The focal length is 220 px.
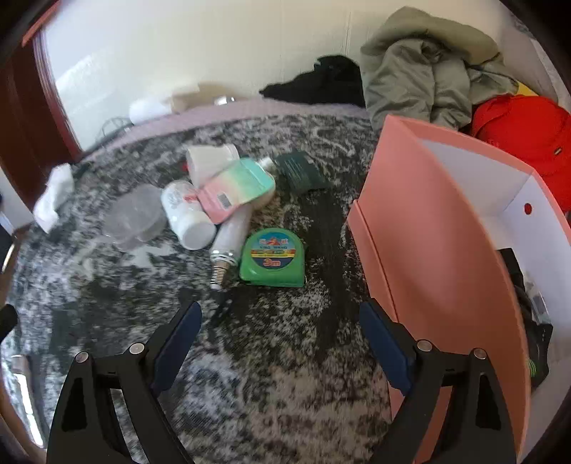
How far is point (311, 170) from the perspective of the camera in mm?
275

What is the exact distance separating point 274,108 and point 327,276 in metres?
0.409

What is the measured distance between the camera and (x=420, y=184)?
11.2 centimetres

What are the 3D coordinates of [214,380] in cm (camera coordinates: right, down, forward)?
(-5.4, 11.2, 14.6)

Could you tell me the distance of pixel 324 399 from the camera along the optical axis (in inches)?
5.42

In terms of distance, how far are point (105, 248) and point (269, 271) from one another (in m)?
0.225

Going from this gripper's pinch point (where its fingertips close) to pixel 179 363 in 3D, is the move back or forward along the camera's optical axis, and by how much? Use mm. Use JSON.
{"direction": "back", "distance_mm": 55}

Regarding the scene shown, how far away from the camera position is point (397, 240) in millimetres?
145

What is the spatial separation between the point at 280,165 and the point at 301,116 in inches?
7.35

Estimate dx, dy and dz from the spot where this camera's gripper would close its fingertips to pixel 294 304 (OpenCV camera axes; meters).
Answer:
(0.010, 0.018, 0.056)

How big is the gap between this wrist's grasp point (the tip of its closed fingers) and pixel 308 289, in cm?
6.9

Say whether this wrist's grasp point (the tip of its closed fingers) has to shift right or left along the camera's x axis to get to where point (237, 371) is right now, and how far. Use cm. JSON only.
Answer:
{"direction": "left", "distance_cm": 3.6}

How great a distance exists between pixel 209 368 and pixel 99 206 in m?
0.315

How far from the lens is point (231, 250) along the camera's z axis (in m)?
0.197

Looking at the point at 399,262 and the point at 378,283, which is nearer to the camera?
the point at 399,262

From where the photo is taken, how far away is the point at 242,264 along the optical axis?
0.195m

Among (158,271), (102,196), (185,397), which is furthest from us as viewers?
(102,196)

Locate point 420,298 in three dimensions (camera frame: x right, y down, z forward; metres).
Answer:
(0.090, 0.037, 0.118)

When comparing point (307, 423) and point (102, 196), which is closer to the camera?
point (307, 423)

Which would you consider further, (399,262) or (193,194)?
(193,194)

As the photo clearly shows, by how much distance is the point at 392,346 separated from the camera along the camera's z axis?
0.073 m

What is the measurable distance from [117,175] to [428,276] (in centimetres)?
46.7

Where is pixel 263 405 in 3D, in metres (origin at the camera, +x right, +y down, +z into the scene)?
(-0.014, 0.127, 0.136)

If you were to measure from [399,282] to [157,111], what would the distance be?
2.111 ft

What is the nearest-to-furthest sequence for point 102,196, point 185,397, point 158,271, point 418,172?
point 418,172, point 185,397, point 158,271, point 102,196

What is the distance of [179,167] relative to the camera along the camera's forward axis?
30.7 cm

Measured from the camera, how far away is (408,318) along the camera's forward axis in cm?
13.0
